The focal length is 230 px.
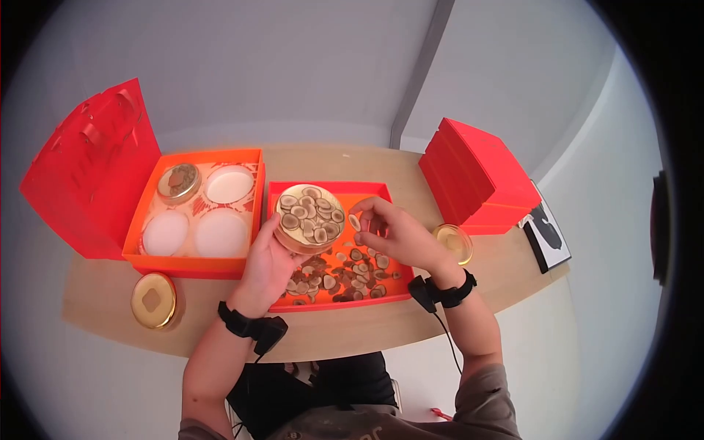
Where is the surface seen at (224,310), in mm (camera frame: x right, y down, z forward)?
(-154, 125, 302)

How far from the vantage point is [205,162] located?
1.621 feet

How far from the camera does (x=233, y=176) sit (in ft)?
1.62

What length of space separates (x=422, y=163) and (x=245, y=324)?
0.68m

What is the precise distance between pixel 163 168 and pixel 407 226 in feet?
1.84

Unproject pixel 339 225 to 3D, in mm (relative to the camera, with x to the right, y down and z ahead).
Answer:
(23, -4, 367)

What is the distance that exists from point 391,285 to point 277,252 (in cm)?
25.4

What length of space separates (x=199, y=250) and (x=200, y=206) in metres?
0.10

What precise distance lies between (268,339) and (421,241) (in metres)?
0.26

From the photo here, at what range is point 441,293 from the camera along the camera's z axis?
0.30m

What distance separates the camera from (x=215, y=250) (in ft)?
1.33

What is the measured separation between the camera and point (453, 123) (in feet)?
1.71

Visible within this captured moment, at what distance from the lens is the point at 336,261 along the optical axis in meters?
0.47

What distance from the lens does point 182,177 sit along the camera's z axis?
441 mm

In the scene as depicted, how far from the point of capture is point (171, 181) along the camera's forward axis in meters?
0.43

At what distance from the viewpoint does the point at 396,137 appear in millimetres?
1230

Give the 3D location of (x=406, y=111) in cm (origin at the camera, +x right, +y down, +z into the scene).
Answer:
(45.6, -65.7, 108.6)
